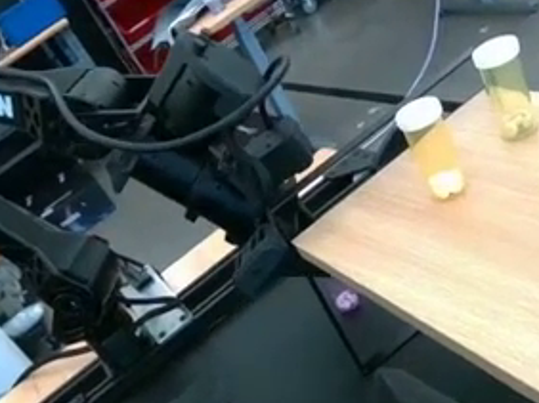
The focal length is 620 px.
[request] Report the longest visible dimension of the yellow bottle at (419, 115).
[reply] Approx. 2.5 in.
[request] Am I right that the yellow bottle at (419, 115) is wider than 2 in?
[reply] Nope.
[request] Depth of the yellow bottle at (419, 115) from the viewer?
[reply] Approx. 14.6 in.
